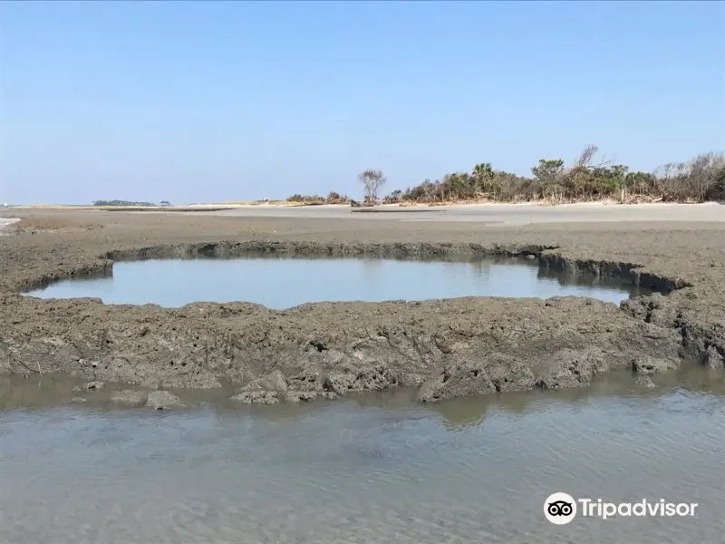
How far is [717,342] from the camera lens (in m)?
7.42

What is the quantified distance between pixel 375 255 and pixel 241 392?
12880mm

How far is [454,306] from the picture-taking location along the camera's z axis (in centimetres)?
841

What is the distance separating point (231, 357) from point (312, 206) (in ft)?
186

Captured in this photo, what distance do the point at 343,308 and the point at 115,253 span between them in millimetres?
11582

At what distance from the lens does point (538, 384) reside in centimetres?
657

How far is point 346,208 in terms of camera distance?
173 feet

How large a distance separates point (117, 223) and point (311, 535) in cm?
3126

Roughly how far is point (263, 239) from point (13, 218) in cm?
2711

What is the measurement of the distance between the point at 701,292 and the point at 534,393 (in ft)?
13.7

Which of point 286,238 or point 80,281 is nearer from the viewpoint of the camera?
point 80,281

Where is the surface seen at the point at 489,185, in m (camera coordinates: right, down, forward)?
(10.20, -6.94, 53.34)

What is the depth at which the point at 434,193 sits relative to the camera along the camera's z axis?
5694 cm

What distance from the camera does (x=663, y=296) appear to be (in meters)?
8.84

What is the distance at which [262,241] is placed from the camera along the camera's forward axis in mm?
20734

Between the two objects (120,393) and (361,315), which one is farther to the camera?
(361,315)

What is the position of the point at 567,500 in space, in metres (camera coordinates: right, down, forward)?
(1.31, 1.46, 4.25)

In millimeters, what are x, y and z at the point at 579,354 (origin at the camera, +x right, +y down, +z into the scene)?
(2293, 866, 7031)

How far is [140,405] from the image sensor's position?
607cm

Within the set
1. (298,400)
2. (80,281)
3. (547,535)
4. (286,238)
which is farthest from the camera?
(286,238)

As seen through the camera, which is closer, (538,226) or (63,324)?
(63,324)

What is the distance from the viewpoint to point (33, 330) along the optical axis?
24.0 feet

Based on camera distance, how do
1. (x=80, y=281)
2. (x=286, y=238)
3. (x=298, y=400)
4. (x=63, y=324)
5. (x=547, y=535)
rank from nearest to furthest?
(x=547, y=535) → (x=298, y=400) → (x=63, y=324) → (x=80, y=281) → (x=286, y=238)
